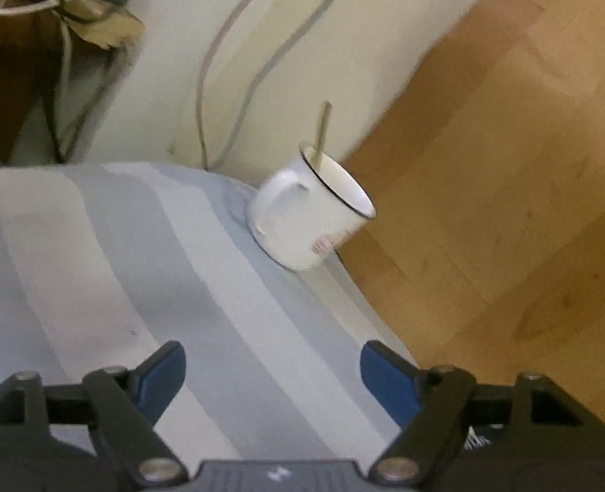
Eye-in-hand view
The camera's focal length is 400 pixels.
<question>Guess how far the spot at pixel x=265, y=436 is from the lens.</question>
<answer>20.1 cm</answer>
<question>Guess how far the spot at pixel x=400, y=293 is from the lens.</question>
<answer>41.8 cm</answer>
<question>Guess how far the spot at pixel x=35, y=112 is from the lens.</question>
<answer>35.9 cm</answer>
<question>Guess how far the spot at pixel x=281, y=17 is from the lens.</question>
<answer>42.5 cm</answer>
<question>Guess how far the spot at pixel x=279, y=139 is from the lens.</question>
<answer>44.4 cm</answer>
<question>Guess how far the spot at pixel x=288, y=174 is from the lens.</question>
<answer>28.8 cm</answer>
